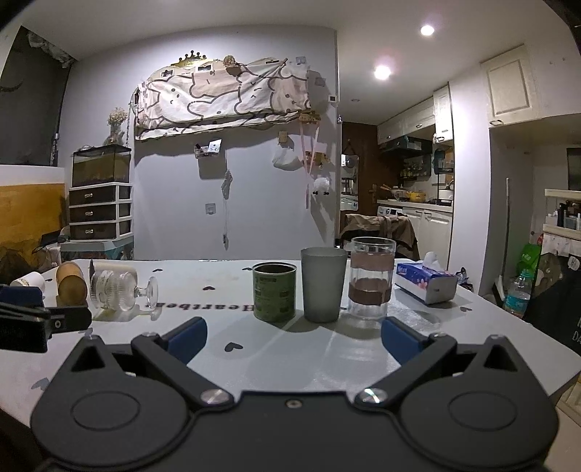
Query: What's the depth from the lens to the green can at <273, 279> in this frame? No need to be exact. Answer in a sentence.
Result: That's 41 cm.
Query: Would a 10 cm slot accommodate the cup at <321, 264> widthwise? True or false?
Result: true
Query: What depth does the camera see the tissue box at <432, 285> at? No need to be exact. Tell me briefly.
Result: Roughly 46 cm from the viewpoint.
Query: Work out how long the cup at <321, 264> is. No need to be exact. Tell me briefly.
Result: Maybe 12 cm.
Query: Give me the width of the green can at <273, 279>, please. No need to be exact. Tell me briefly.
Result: Looks like 7 cm.
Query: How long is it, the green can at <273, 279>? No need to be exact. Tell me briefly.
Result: Estimated 10 cm.
